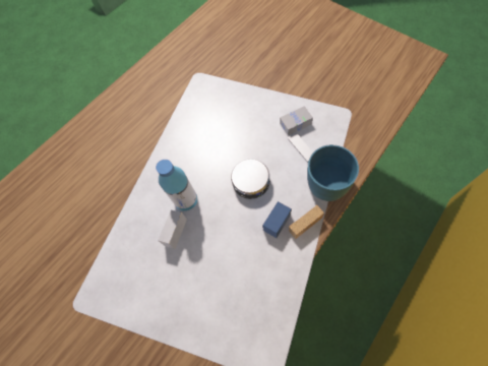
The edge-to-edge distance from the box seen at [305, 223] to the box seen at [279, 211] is 1.3 cm.
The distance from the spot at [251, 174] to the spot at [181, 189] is 15.7 cm.
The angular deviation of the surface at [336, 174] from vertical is 89 deg.
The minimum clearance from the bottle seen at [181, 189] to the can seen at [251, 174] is 8.0 cm.
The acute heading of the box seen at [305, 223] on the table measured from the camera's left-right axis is 36 deg.
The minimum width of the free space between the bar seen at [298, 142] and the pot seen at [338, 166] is 2.0 cm.
